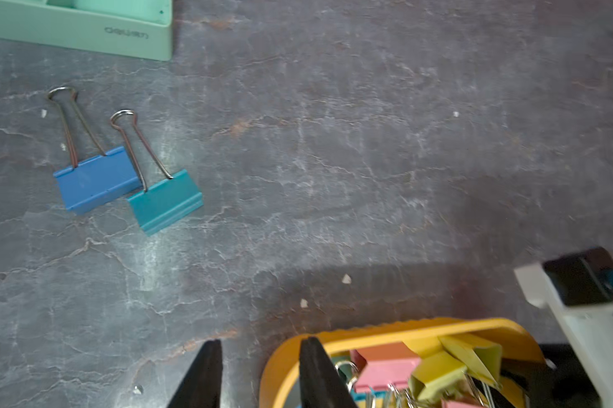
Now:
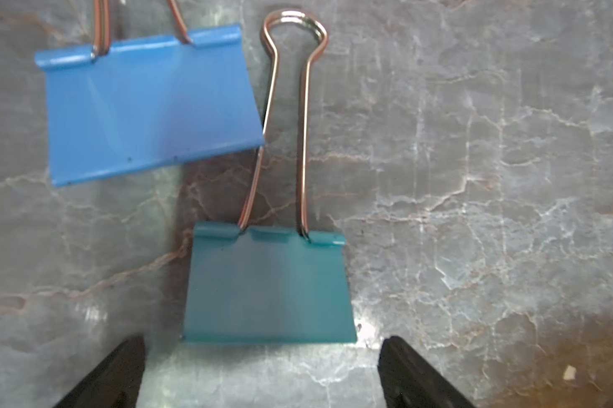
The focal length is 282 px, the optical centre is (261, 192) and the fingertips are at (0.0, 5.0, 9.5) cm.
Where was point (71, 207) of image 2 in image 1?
[34, 230]
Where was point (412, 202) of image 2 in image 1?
[198, 219]
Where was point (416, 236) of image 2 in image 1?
[202, 234]
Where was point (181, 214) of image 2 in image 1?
[85, 230]
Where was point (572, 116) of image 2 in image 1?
[270, 178]
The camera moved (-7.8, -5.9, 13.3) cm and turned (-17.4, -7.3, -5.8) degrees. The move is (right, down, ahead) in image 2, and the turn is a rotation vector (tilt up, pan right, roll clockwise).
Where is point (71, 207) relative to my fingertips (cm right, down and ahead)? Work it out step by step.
In image 1: (34, 230)
Lens distortion: small
Corrected for the turn = (34, 230) rotated by (17.4, 7.3, 5.8) degrees = (87, 124)
Disparity in y = 124 - 207 = -83 px
Pixels from centre = 124 - 192 = -68 px
Depth = (focal length * move down - pixels from centre * move ahead) / disparity = (282 * (-5.9) - (-68) * 13.3) / (-83) = (-1663.8 - (-904.4)) / (-83) = -759.4 / (-83) = 9.1 cm
Right of the camera = (x - centre x) * depth / focal length = (71 - 261) * 9.1 / 282 = -6.1 cm
Down from the camera = (y - centre y) * depth / focal length = (207 - 192) * 9.1 / 282 = 0.5 cm
Offset = (right, down, depth) - fingertips = (-6.1, 0.5, 9.1) - (0.0, 5.0, 9.5) = (-6.1, -4.5, -0.4) cm
Is that point where the fingertips would close? no
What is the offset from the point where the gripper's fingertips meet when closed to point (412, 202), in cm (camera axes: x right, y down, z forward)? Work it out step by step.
In image 1: (198, 219)
Lens distortion: small
Corrected for the turn = (198, 219) rotated by (17.4, 7.3, 5.8) degrees = (236, 128)
Disparity in x = 236 - 412 = -176 px
Pixels from centre = 236 - 261 = -25 px
Depth = (focal length * move right - pixels from centre * move ahead) / disparity = (282 * (-7.8) - (-25) * 13.3) / (-176) = (-2199.6 - (-332.5)) / (-176) = -1867.1 / (-176) = 10.6 cm
Right of the camera = (x - centre x) * depth / focal length = (412 - 261) * 10.6 / 282 = 5.7 cm
Down from the camera = (y - centre y) * depth / focal length = (202 - 192) * 10.6 / 282 = 0.4 cm
Offset = (right, down, depth) - fingertips = (5.7, 0.4, 10.6) - (0.0, 5.0, 9.5) = (5.7, -4.6, 1.1) cm
Is that point where the fingertips would close? no
